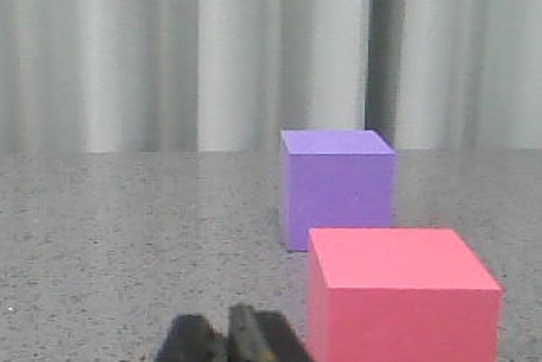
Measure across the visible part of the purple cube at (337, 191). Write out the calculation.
Real size ~ 6.3 cm
Endpoints: (282, 191), (392, 191)
Size in pixels = 392 - 282 = 110 px
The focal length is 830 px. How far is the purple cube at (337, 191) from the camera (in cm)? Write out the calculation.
Distance from the camera = focal length * real size / size in pixels = 830 * 6.3 / 110 = 47.5 cm
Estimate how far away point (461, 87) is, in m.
0.745
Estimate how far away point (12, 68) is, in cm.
72.3
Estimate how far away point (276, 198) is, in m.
0.591
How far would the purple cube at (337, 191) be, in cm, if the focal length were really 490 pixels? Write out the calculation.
Distance from the camera = focal length * real size / size in pixels = 490 * 6.3 / 110 = 28.1 cm
